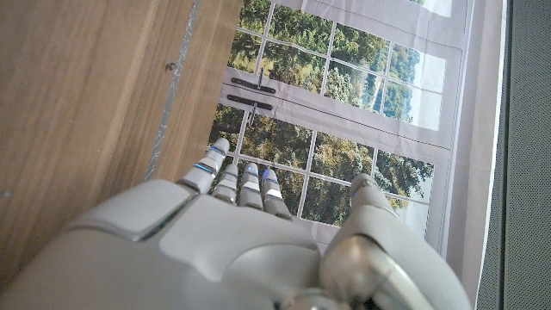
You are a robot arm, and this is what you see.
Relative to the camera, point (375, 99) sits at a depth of 59.6 cm.
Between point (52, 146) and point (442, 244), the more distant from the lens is point (442, 244).
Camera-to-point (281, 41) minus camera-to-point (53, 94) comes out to 45.8 cm.
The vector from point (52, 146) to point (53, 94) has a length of 2.9 cm.
